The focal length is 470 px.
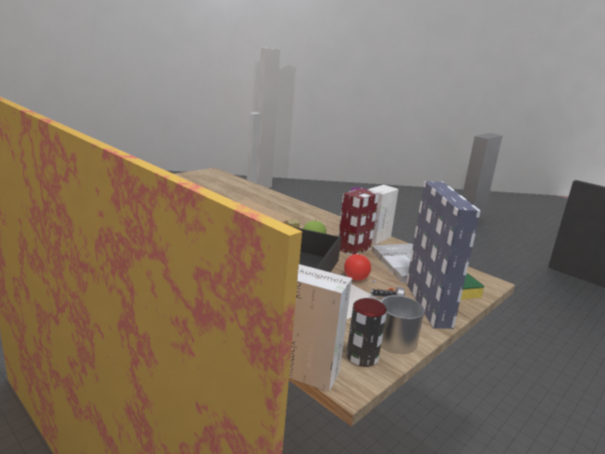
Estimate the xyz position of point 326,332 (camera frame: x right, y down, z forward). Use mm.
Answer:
(41, 183, 821)

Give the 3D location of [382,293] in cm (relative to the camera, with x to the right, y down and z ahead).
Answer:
(19.9, 16.5, 116.6)

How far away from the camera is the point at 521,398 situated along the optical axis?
77.33 inches

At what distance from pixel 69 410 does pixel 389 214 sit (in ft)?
3.567

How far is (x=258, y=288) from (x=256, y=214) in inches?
3.63

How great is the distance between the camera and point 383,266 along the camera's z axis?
136.1 centimetres

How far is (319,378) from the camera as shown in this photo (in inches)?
33.80

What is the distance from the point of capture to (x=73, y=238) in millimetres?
1009

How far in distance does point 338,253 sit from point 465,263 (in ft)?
1.347

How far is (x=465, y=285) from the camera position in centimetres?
121.7

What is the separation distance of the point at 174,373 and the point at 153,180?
329 millimetres

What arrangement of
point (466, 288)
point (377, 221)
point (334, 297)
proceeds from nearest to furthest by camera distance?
point (334, 297)
point (466, 288)
point (377, 221)

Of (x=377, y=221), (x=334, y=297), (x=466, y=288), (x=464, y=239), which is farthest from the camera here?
(x=377, y=221)

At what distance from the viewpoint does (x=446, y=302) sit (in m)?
1.058

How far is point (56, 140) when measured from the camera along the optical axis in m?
0.959

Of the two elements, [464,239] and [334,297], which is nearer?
[334,297]

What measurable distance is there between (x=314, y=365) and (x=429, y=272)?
406 millimetres

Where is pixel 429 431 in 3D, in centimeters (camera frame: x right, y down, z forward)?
(47.1, 75.6, 176.0)

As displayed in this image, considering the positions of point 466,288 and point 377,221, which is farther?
point 377,221

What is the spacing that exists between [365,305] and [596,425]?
152.7cm

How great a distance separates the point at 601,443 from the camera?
1774mm

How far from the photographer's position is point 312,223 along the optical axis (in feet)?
4.749
